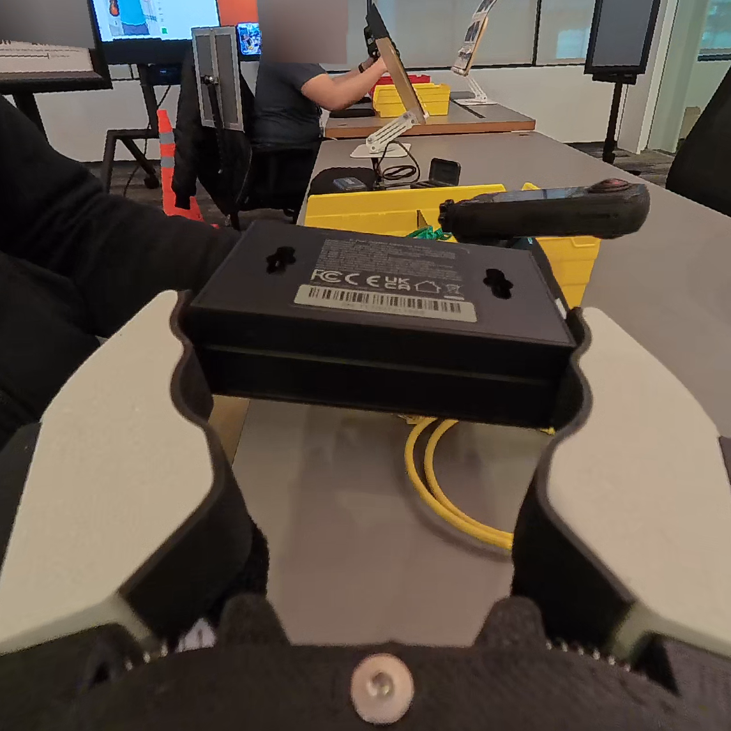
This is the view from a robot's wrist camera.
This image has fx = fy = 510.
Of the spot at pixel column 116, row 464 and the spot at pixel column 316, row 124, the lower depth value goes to the spot at pixel column 116, row 464.
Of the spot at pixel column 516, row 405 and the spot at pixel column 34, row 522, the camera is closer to the spot at pixel column 34, row 522.
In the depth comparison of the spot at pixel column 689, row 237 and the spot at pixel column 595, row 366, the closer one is the spot at pixel column 595, row 366.
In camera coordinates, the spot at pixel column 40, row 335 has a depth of three hundred forty-one millimetres.
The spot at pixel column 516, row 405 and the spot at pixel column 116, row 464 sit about eighty-two millimetres from each other.
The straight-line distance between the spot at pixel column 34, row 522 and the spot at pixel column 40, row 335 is three hundred twenty millimetres.
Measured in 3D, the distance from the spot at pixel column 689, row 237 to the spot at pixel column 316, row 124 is one thousand seven hundred ten millimetres.
